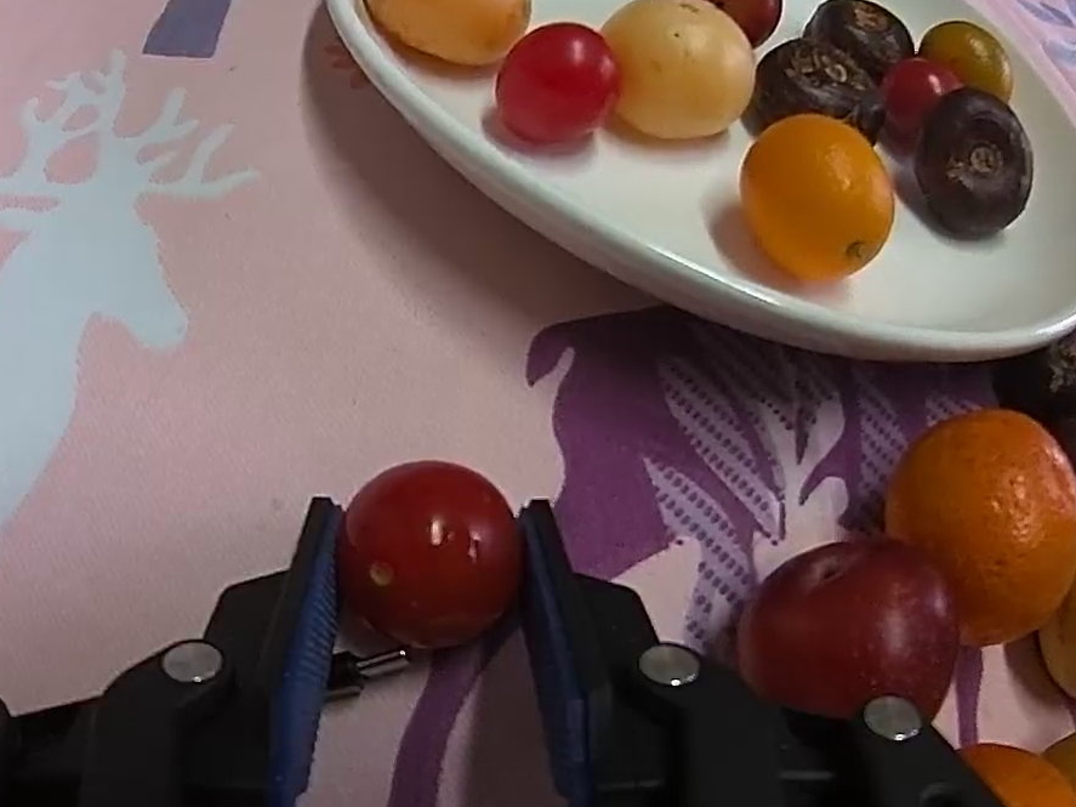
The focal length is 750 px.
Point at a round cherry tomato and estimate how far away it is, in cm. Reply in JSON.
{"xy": [427, 547], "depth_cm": 10.4}
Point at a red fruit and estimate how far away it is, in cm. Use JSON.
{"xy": [846, 624], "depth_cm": 9.2}
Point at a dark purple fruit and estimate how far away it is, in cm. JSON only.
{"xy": [973, 153], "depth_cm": 16.0}
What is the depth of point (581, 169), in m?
0.174
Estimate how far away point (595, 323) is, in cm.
16.0
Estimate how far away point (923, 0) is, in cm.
23.2
